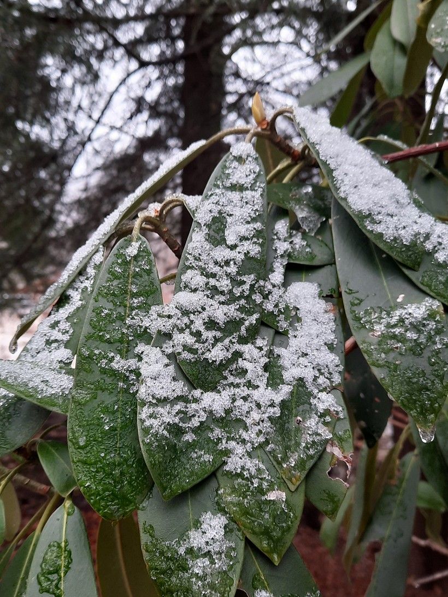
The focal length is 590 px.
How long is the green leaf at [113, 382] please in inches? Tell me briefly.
5.1 in.
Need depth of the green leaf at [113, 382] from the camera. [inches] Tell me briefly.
Around 10.9 in.
